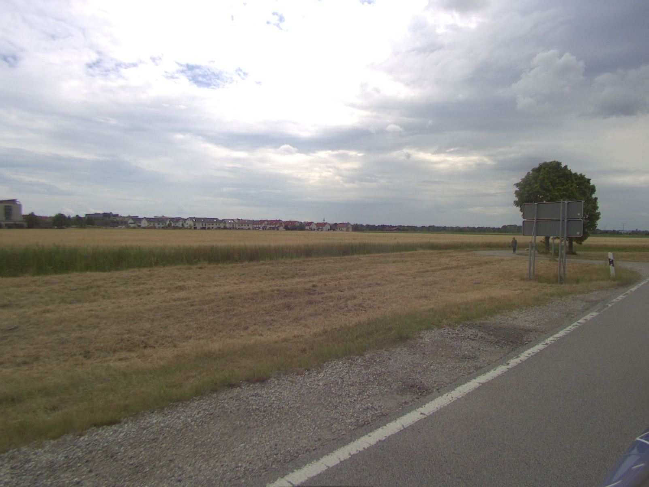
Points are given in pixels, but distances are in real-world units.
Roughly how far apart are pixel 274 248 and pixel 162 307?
15.7m

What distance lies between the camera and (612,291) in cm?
1118

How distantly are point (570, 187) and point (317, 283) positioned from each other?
32.3 m

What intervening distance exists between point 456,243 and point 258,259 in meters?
31.4

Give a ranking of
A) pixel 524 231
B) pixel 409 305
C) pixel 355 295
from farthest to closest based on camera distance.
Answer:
1. pixel 524 231
2. pixel 355 295
3. pixel 409 305

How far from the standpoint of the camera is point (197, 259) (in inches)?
774

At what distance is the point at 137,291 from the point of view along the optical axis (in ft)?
35.5

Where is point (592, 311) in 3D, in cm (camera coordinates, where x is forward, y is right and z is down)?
(804, 534, 131)

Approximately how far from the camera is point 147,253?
1779 centimetres

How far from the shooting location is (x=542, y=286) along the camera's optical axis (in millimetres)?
12793

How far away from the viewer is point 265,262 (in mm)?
19657

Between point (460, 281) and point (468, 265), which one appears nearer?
point (460, 281)

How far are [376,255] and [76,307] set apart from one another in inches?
808

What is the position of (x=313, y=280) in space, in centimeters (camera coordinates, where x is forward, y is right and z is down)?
(1389, -37, 122)

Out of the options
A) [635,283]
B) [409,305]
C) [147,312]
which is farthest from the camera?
[635,283]

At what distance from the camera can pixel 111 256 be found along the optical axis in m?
16.8

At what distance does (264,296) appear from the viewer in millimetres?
9828

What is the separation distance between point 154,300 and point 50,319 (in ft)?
8.47

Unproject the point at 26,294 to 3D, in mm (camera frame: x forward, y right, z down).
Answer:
(10022, -7379, 1206)

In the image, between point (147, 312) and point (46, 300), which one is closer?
point (147, 312)

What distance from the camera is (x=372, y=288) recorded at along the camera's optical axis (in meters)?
11.8

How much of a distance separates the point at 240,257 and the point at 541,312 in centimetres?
1609

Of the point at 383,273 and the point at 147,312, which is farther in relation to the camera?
the point at 383,273
